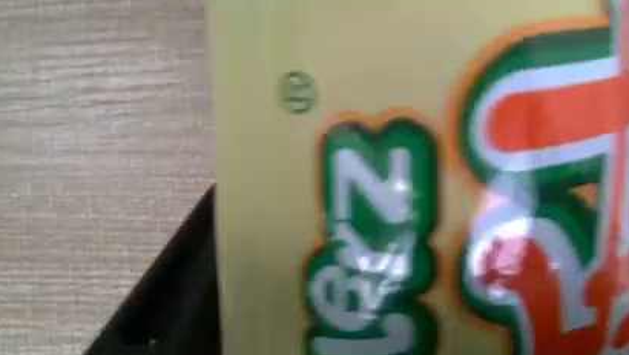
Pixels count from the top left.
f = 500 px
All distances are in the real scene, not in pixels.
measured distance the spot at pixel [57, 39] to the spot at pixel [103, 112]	33 mm
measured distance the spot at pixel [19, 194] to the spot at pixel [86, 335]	61 mm
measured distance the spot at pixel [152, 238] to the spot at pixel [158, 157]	32 mm
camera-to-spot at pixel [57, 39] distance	205 mm
